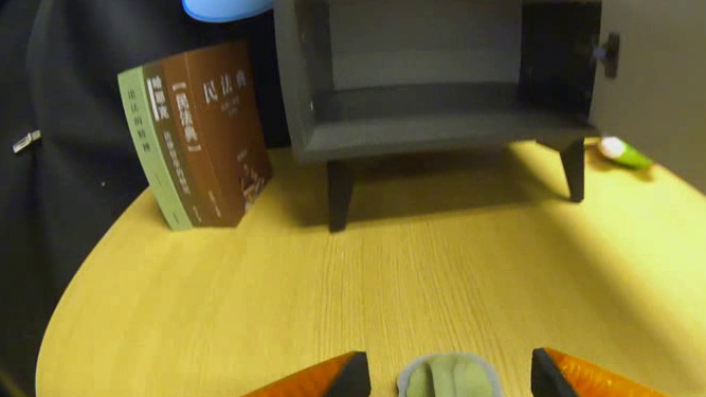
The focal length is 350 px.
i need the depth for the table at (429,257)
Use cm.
35.2 centimetres.
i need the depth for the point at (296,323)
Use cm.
30.3 centimetres.
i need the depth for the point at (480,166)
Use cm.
50.7 centimetres.
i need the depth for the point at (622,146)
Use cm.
40.2 centimetres.
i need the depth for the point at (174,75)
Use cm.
35.4 centimetres.
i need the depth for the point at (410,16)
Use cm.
50.3 centimetres.
